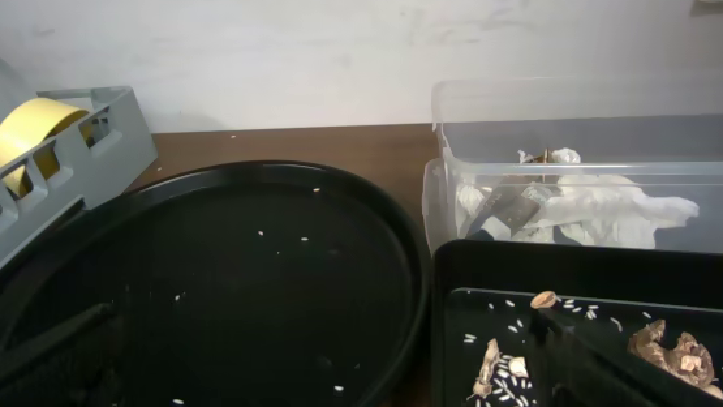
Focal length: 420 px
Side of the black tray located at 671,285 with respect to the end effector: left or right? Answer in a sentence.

From the hand's current position, the black tray located at 671,285 is to the right.

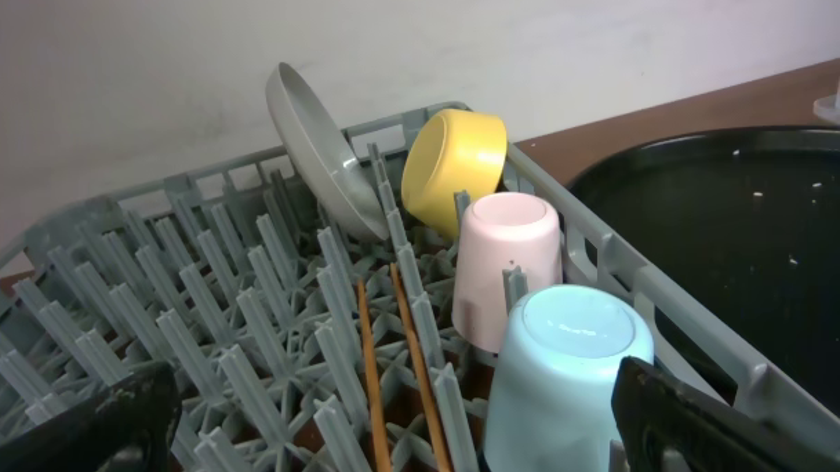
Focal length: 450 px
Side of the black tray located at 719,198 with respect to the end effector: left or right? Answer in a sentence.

From the hand's current position, the black tray located at 719,198 is to the right.

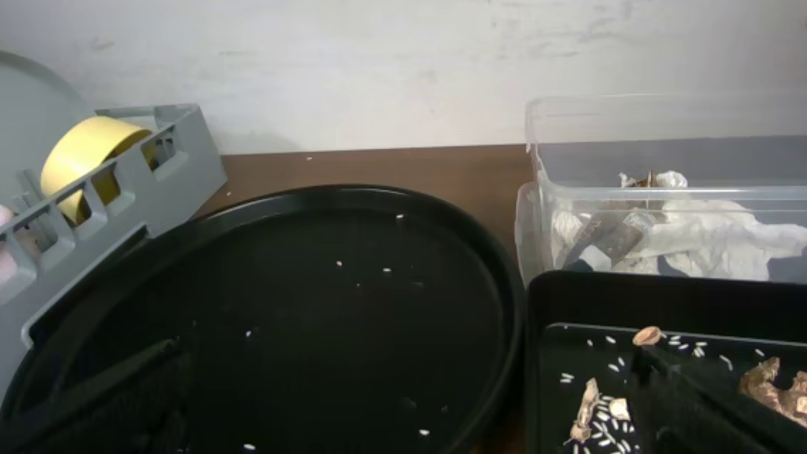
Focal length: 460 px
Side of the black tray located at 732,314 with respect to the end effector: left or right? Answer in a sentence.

From the hand's current position, the black tray located at 732,314 is to the right.

